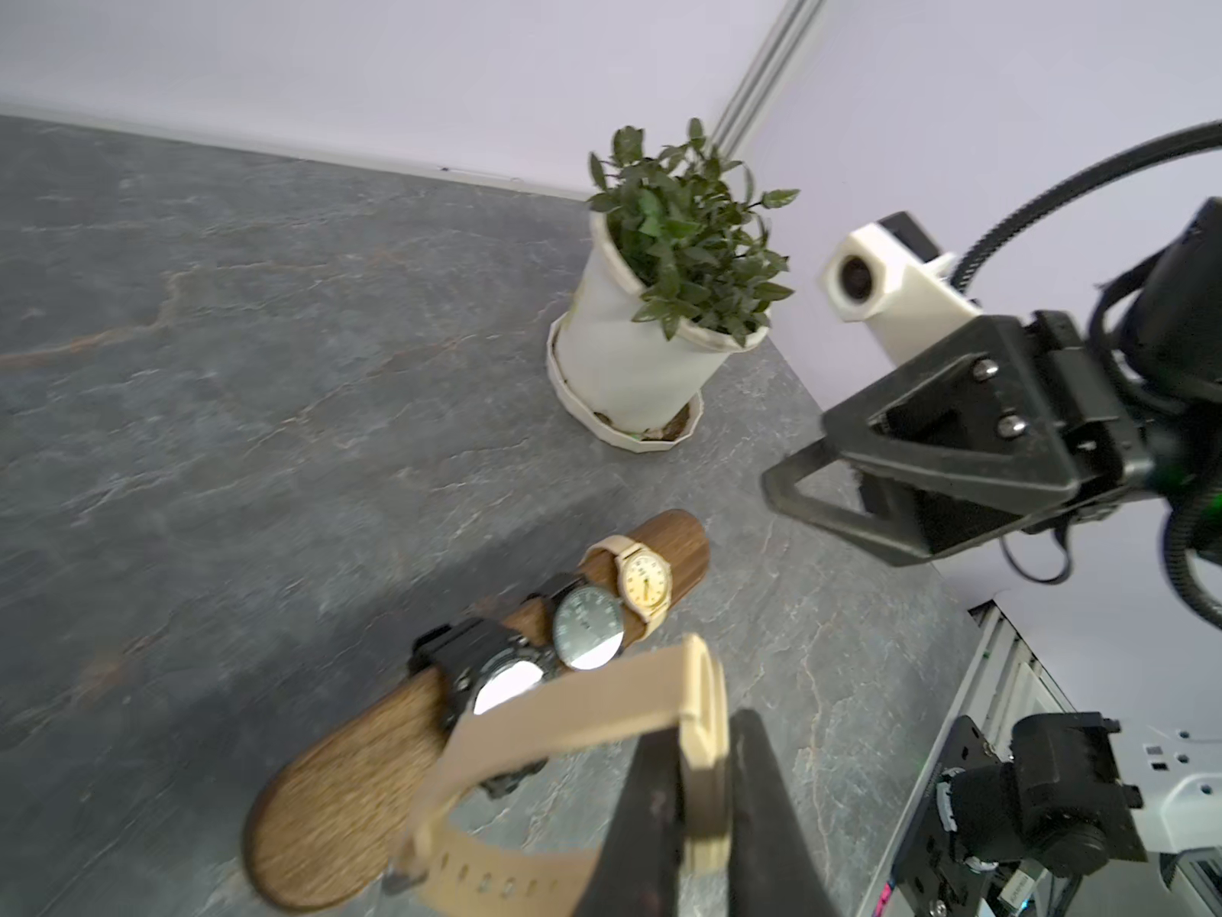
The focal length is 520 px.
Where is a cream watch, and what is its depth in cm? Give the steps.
Pixel: (643, 571)
Endpoints: (609, 536), (665, 616)
Apparent size = √((665 - 609)² + (616 - 536)²) = 98 px
True size ≈ 5.3 cm
Depth = focal length × true size / apparent size = 520 × 5.3 / 98 = 28.1 cm
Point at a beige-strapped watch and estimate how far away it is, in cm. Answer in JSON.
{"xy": [663, 689], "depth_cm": 8.3}
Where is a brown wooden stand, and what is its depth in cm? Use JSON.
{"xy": [327, 816], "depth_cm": 18.1}
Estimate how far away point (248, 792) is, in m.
0.232
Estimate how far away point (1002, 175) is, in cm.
59.4
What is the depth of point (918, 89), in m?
0.632
